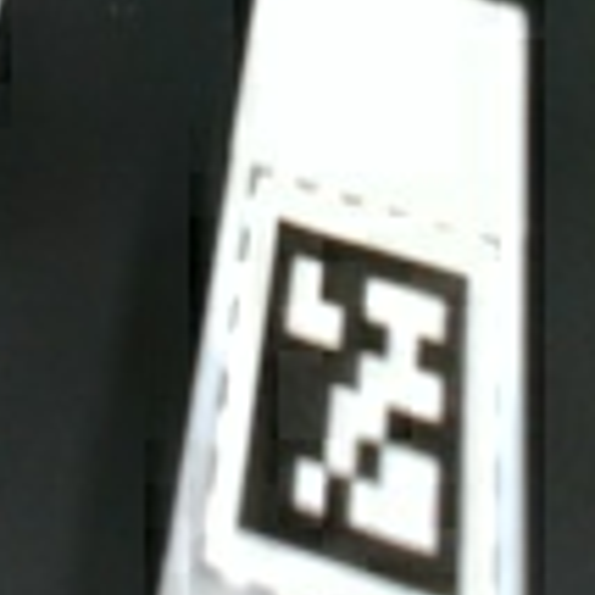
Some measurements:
What depth would a depth sensor at the camera report for the surface at [180, 319] in cm?
12.0

Please compare the surface at [191, 330] and the surface at [291, 175] and say which is nearer to the camera.
surface at [291, 175]

Is the surface at [425, 30] less than 5 cm out from the lens? (yes/no)
No

From the camera, how far is the surface at [219, 486] in cm?
8.0

Judging from the image, how far is the surface at [191, 330] from the surface at [291, 175] in cm?
3.3

which one closer to camera, the surface at [113, 125] or the surface at [269, 581]?
surface at [269, 581]

